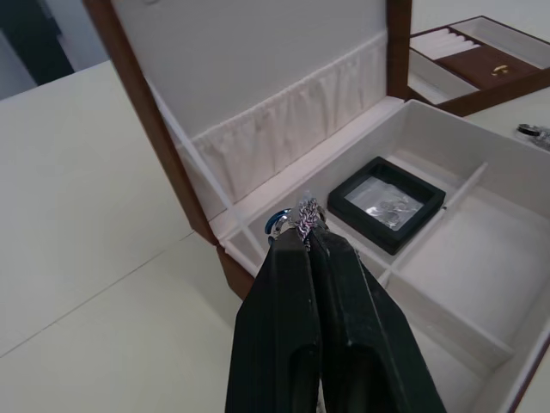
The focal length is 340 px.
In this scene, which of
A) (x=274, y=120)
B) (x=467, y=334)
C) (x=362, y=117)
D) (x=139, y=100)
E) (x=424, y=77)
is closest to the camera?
(x=139, y=100)

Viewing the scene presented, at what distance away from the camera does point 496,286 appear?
0.23m

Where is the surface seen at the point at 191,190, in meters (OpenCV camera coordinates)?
(-0.048, -0.009, 0.193)

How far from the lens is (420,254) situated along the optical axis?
250 mm

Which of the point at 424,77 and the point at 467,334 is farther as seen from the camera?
the point at 424,77

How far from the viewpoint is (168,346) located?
0.23 m

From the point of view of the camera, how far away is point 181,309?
25.0cm

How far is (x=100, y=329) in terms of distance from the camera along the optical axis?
0.805 ft

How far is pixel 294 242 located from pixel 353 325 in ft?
0.09

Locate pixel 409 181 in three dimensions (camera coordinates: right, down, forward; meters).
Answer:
(0.113, -0.021, 0.284)

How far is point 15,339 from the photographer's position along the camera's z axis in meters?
0.25

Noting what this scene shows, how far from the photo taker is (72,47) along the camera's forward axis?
0.66 metres

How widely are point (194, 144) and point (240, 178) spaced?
4.4 centimetres

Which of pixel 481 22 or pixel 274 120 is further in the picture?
pixel 481 22

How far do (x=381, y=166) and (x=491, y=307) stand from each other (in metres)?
0.14

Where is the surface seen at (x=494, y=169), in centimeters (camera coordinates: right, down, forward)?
(17.8, -2.9, 27.2)

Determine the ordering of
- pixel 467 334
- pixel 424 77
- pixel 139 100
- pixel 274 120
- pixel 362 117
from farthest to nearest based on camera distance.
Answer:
pixel 424 77, pixel 362 117, pixel 274 120, pixel 467 334, pixel 139 100

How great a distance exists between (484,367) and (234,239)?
0.17 meters

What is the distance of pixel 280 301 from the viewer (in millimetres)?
64

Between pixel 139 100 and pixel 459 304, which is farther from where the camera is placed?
pixel 459 304

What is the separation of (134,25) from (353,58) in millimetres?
169

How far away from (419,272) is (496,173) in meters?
0.11

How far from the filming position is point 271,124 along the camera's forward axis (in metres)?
0.23
